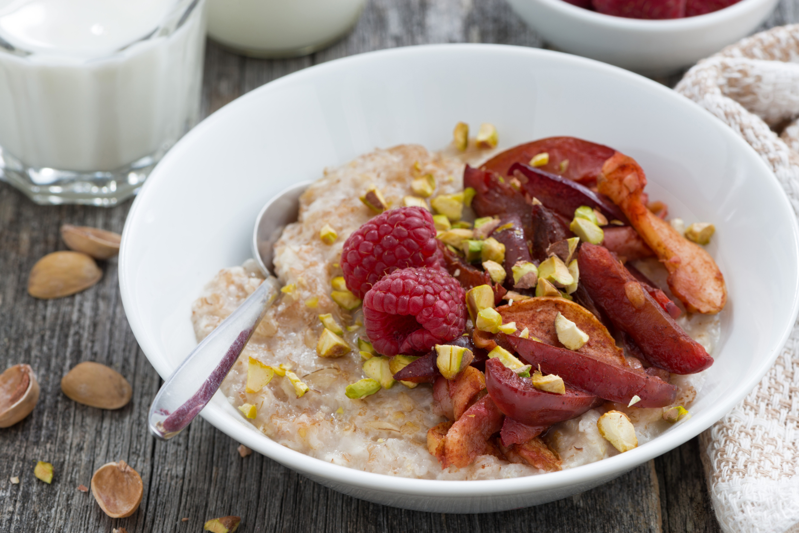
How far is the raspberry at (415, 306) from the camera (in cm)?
56.0
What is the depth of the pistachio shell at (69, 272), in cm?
63.7
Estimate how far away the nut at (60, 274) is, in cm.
63.7
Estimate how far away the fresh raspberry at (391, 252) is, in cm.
57.8
